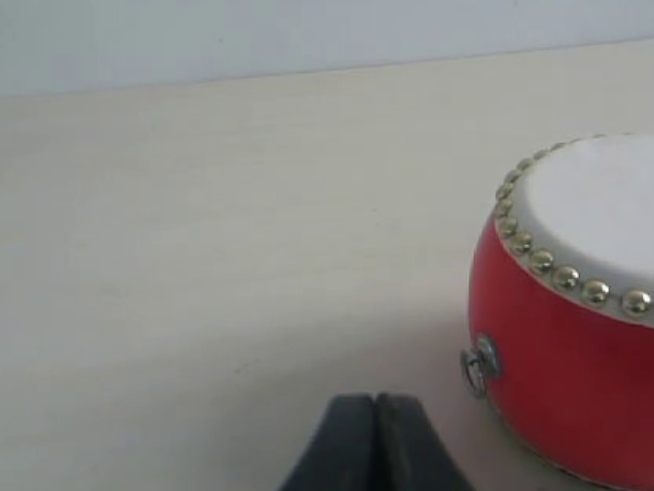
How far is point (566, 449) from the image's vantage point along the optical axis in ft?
0.977

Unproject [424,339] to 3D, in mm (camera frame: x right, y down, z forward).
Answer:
(50, 49, 395)

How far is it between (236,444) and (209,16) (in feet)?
1.349

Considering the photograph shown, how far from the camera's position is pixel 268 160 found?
56.1cm

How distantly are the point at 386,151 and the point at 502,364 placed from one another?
28.4 cm

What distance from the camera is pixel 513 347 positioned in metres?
0.291

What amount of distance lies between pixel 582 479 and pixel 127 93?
0.507 meters

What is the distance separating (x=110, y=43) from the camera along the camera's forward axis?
0.656 metres

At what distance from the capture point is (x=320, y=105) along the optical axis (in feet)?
2.054

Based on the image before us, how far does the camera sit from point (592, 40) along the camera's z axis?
68.3cm

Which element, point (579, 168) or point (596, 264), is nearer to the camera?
point (596, 264)

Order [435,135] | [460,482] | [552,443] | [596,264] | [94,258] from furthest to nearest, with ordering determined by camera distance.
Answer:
1. [435,135]
2. [94,258]
3. [552,443]
4. [596,264]
5. [460,482]

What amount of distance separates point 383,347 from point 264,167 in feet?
0.675

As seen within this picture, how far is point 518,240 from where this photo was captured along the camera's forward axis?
0.286 m

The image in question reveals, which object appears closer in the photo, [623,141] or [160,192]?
[623,141]

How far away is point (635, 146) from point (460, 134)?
25.4 centimetres

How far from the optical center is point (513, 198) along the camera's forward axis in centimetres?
30.2

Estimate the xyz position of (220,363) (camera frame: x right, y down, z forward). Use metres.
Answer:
(-0.054, 0.059, 0.394)

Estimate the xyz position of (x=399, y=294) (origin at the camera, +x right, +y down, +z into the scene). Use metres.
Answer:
(0.040, 0.027, 0.427)

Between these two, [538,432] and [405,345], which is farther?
[405,345]

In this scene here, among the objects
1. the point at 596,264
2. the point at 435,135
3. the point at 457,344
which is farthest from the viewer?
the point at 435,135

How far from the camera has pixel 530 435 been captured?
0.310 metres

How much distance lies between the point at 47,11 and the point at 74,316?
314mm
